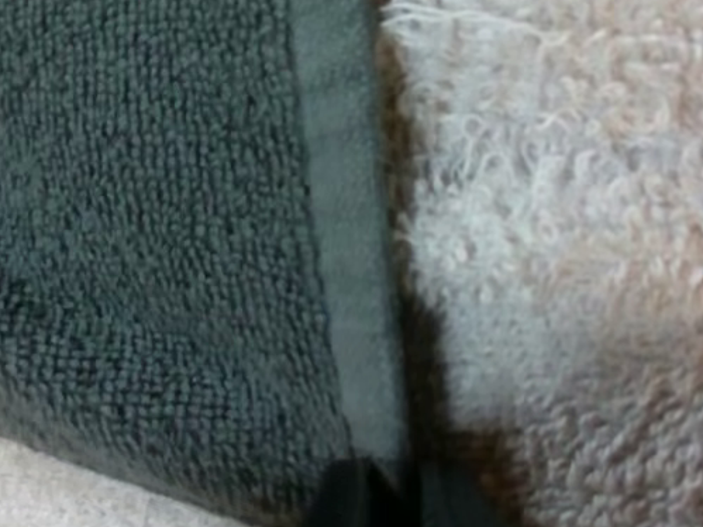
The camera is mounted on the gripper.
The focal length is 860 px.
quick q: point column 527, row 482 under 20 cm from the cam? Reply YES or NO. YES
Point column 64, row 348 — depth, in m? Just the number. 0.145
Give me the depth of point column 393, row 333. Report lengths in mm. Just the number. 115
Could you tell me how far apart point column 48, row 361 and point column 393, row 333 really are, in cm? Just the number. 6.5
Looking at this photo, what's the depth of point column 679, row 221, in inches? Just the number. 3.9
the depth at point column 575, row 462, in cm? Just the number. 11.1
